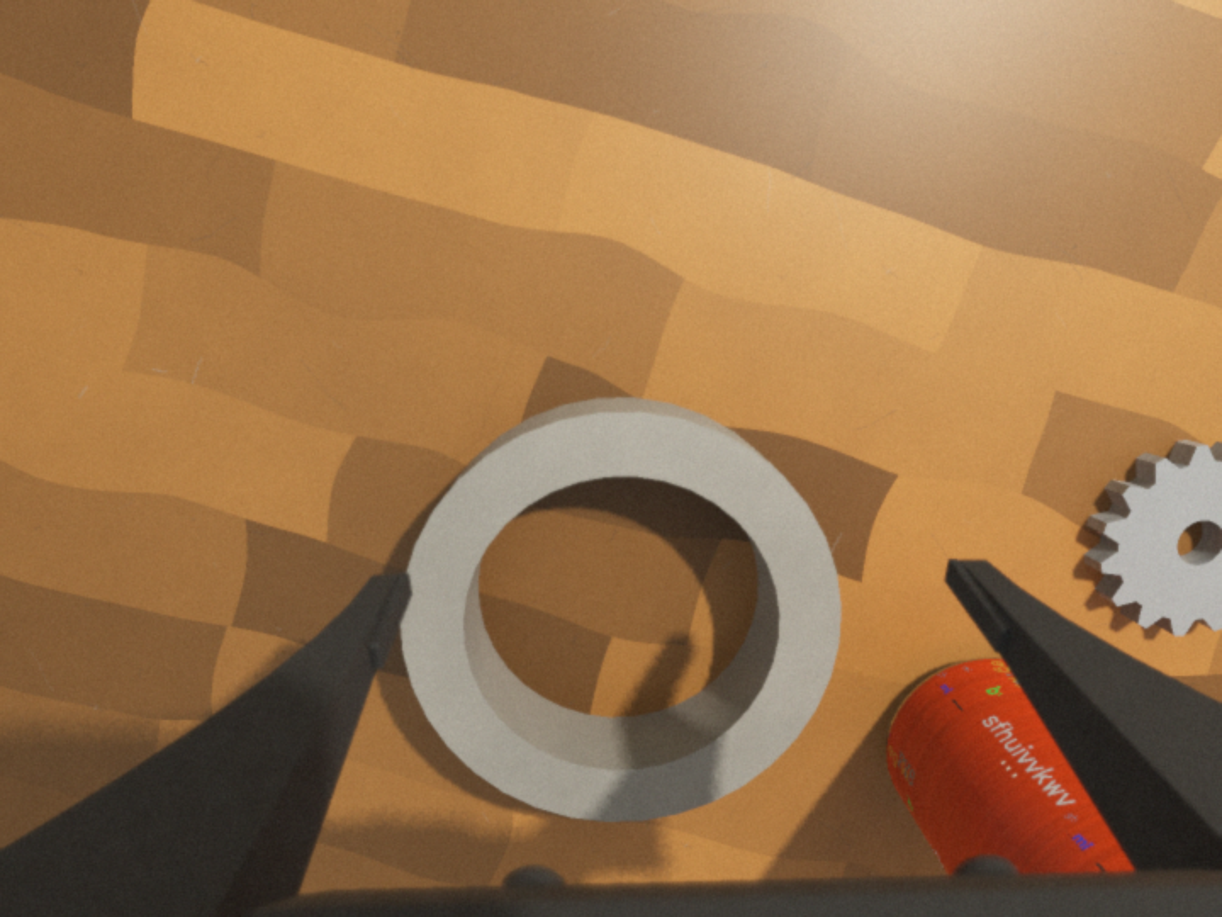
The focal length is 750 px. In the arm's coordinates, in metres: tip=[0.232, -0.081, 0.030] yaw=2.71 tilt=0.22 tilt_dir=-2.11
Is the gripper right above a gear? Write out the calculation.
Gear: at (1154, 535)
Where the gripper would land: (647, 473)
Offset right in the picture ≈ 0.132 m
Offset up in the picture ≈ -0.019 m
Picture right, in the arm's axes = (cos(yaw), sin(yaw)) = (cos(2.71), sin(2.71)) = (-0.908, 0.418)
Picture up, in the arm's axes = (-sin(yaw), cos(yaw)) = (-0.418, -0.908)
Move = offset right × picture right + offset up × picture up = 0.132 × (-0.908, 0.418) + (-0.019) × (-0.418, -0.908) = (-0.112, 0.072) m
New position = tip + move = (0.232, -0.081) + (-0.112, 0.072) = (0.120, -0.009) m
Length of the move = √((-0.112)² + 0.072²) = 0.133 m
Lined up (within 0.02 m)? 0.133 ≥ 0.02, so no
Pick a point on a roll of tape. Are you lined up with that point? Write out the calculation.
Roll of tape: at (669, 739)
Where the gripper would land: (647, 473)
Offset right in the picture ≈ 0.004 m
Offset up in the picture ≈ -0.068 m
Picture right, in the arm's axes = (cos(yaw), sin(yaw)) = (cos(2.71), sin(2.71)) = (-0.908, 0.418)
Picture up, in the arm's axes = (-sin(yaw), cos(yaw)) = (-0.418, -0.908)
Move = offset right × picture right + offset up × picture up = 0.004 × (-0.908, 0.418) + (-0.068) × (-0.418, -0.908) = (0.025, 0.063) m
New position = tip + move = (0.232, -0.081) + (0.025, 0.063) = (0.257, -0.018) m
Length of the move = √(0.025² + 0.063²) = 0.068 m
Lined up (within 0.02 m)? 0.068 ≥ 0.02, so no
